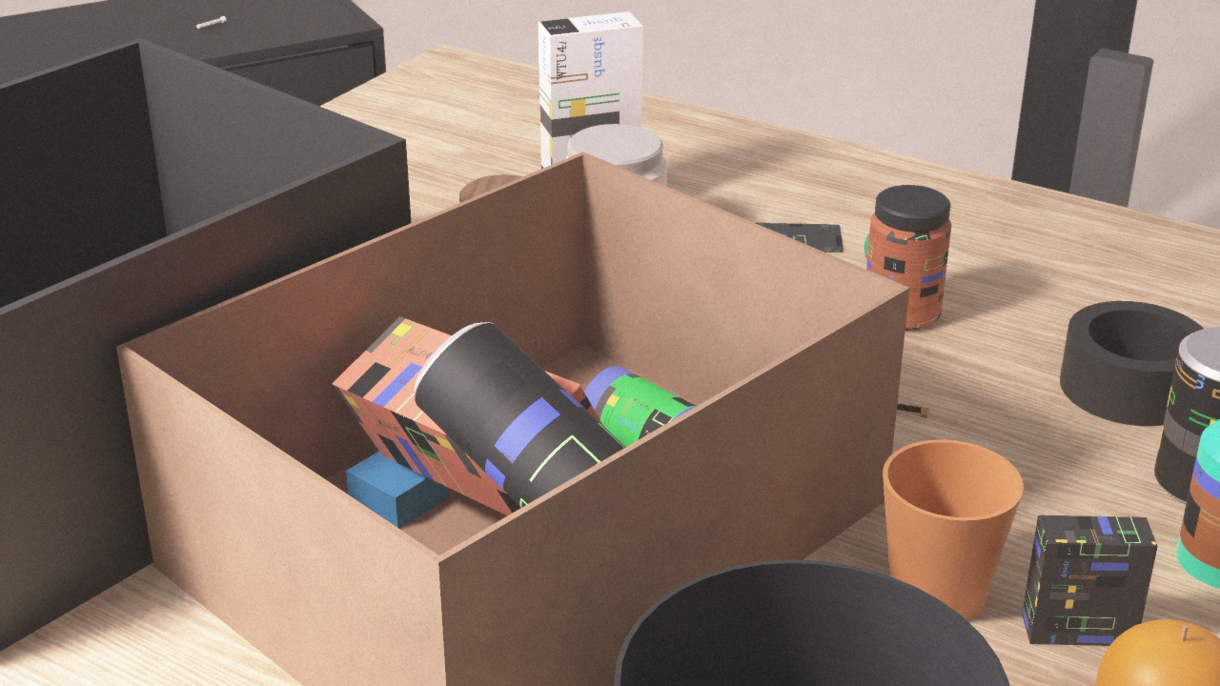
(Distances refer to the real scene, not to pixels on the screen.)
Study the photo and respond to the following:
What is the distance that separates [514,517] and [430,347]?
0.853 feet

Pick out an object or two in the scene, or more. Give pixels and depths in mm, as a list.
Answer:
- block (393, 490): 1144 mm
- cup (944, 542): 1028 mm

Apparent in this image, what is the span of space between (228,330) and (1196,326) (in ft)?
2.377

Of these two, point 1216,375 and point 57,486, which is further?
point 1216,375

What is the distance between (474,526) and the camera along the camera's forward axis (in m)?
1.154

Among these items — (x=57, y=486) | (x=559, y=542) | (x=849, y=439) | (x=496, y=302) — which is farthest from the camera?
(x=496, y=302)

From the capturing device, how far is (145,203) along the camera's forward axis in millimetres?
1391

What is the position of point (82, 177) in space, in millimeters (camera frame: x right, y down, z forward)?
(-415, -130, 1334)

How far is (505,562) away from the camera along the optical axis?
893 millimetres

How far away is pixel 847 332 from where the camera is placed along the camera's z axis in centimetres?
106.2

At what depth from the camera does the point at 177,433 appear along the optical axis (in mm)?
1017

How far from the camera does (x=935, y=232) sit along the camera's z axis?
1.342 metres

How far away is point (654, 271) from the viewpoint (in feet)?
4.149

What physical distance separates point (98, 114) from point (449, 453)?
0.465 meters

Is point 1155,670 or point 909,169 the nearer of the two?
point 1155,670

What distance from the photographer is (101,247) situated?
137.1 centimetres

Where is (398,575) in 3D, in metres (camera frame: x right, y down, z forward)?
(-0.110, 0.122, 0.887)

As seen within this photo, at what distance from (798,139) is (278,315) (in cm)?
74.8
